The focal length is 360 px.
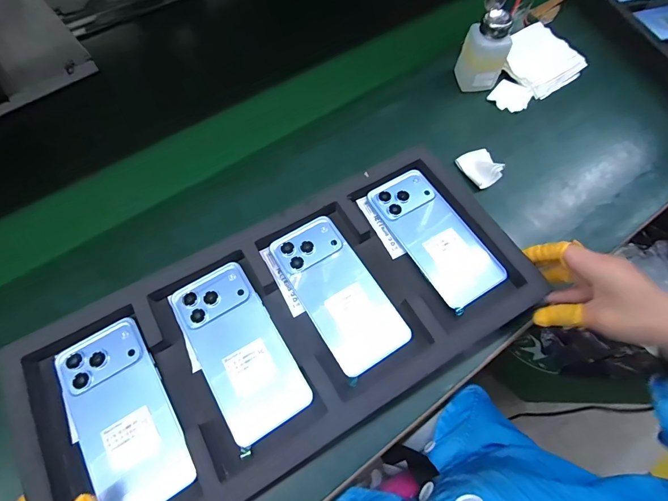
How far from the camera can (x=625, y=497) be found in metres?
0.244

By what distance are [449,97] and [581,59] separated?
20.5 cm

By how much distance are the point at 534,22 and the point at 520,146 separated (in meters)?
0.284

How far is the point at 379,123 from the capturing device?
0.546 metres

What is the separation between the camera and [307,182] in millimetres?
465

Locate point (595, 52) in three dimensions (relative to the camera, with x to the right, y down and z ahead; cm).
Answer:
(41.3, -31.2, 57.1)

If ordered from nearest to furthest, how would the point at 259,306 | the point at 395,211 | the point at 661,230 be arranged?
the point at 259,306 → the point at 395,211 → the point at 661,230

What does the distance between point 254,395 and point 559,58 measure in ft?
2.158

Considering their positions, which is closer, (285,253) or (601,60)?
(285,253)

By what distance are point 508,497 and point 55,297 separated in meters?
0.478

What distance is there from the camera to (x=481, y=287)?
14.71 inches

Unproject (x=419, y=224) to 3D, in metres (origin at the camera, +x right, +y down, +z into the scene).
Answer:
(0.095, -0.029, 0.401)

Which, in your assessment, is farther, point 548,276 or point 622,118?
point 622,118

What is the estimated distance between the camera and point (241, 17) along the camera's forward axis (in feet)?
3.689

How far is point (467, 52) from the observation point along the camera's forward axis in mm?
517

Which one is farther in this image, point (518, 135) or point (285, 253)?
point (518, 135)

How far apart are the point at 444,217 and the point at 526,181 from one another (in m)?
0.160

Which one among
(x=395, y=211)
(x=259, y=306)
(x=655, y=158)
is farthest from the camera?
(x=655, y=158)

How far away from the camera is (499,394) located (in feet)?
3.341

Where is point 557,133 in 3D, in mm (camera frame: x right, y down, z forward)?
(323, -169, 523)

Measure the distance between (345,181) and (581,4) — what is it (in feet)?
1.784

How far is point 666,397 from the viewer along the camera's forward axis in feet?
1.038

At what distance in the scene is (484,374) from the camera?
3.440 ft
